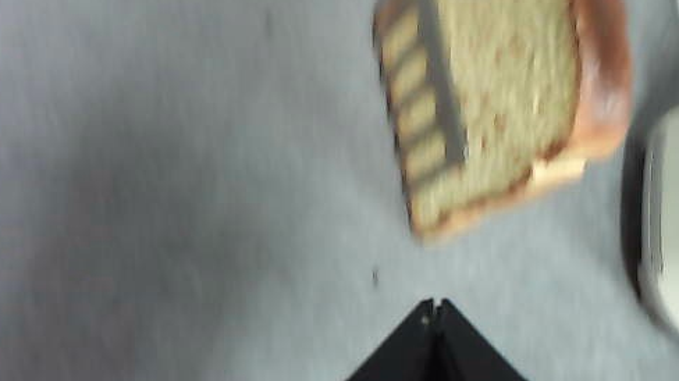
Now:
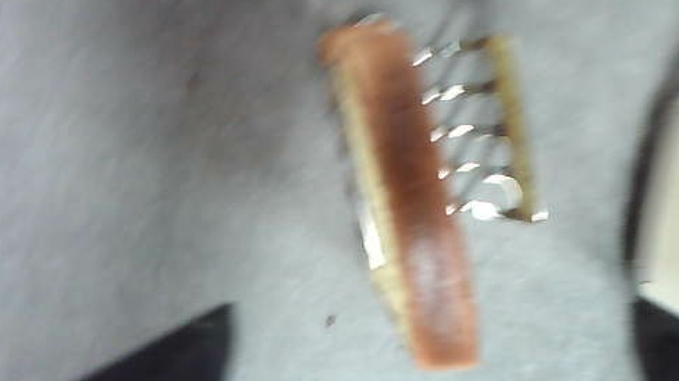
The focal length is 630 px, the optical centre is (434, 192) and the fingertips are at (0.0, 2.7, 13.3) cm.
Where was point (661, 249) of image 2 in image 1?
[661, 233]
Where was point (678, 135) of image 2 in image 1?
[657, 154]
